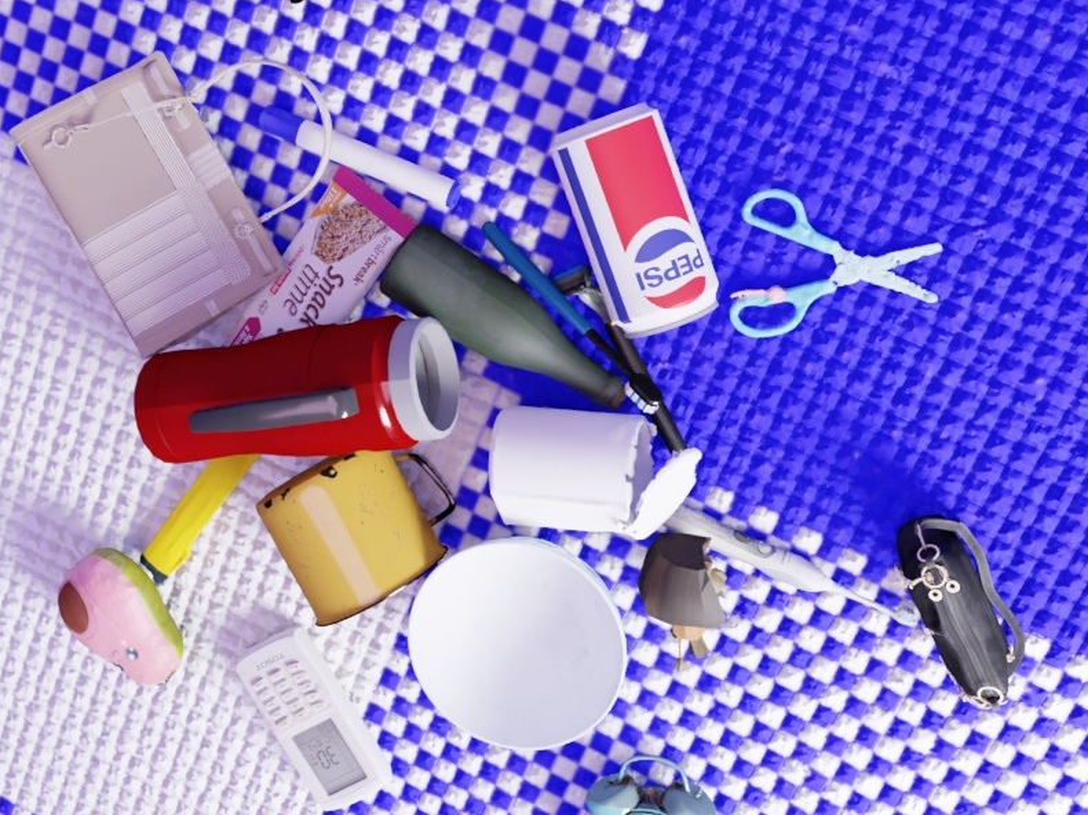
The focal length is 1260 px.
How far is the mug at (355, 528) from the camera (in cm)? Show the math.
Edges: (287, 566), (444, 482)
Actual span across the view ≈ 12.0 cm
Span in the image = √((444 - 287)² + (566 - 482)²) = 178 px
Depth = focal length · actual span / span in the image = 1260 · 12.0 / 178 = 84.9 cm
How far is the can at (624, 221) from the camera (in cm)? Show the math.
Edges: (601, 117), (675, 328)
Actual span across the view ≈ 13.8 cm
Span in the image = √((675 - 601)² + (328 - 117)²) = 224 px
Depth = focal length · actual span / span in the image = 1260 · 13.8 / 224 = 77.6 cm
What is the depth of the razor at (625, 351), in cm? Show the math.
Edges: (567, 271), (687, 446)
Actual span across the view ≈ 13.9 cm
Span in the image = √((687 - 567)² + (446 - 271)²) = 212 px
Depth = focal length · actual span / span in the image = 1260 · 13.9 / 212 = 82.6 cm
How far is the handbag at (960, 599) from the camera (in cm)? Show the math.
Edges: (912, 518), (1003, 701)
Actual span across the view ≈ 12.6 cm
Span in the image = √((1003 - 912)² + (701 - 518)²) = 204 px
Depth = focal length · actual span / span in the image = 1260 · 12.6 / 204 = 77.8 cm
